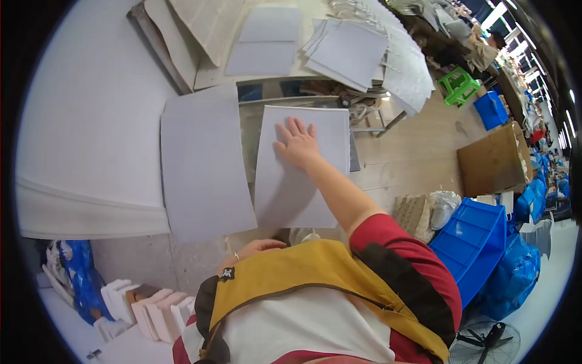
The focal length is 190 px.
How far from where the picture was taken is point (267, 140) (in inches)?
20.89

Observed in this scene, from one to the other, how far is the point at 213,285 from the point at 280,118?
1.548ft

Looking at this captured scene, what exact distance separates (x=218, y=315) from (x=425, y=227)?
1283 mm

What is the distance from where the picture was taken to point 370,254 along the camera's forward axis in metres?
0.23

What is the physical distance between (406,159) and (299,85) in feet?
3.96

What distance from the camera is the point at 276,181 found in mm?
509

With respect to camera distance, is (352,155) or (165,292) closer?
(352,155)

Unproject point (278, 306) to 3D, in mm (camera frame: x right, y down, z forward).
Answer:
(-28, 170, 204)

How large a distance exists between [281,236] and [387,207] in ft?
2.67

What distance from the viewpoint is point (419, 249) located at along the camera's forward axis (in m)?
0.21

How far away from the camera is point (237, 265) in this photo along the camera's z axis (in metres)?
0.31

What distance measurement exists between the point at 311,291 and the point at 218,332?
15.5 cm

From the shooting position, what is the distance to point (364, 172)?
1.35m

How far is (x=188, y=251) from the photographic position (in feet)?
3.62

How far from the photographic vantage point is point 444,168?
1.78m

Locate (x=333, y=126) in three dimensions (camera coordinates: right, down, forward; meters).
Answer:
(0.104, -0.158, 0.548)

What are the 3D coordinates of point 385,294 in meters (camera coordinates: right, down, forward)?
(0.097, 0.131, 0.165)

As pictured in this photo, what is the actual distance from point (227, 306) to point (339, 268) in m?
0.17

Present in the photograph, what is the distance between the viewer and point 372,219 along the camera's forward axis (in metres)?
0.32
